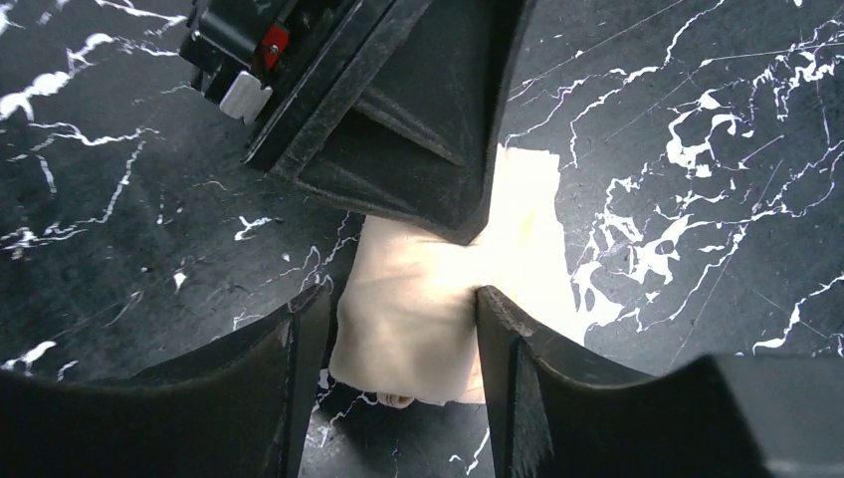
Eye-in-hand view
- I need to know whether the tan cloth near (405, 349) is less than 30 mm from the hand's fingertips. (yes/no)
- yes
